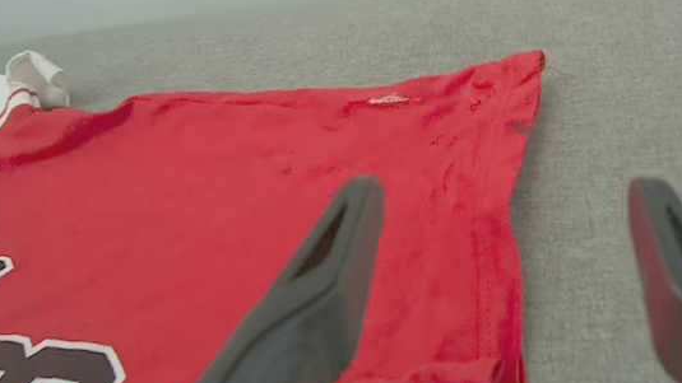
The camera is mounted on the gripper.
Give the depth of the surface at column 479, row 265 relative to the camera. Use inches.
8.4 in
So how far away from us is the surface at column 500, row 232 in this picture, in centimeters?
21.3 cm
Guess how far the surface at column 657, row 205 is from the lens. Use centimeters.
8.8 cm
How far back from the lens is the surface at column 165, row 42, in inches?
17.8 in
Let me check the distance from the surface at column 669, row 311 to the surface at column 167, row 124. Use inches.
12.2 in
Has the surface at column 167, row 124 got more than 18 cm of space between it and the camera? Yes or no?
yes
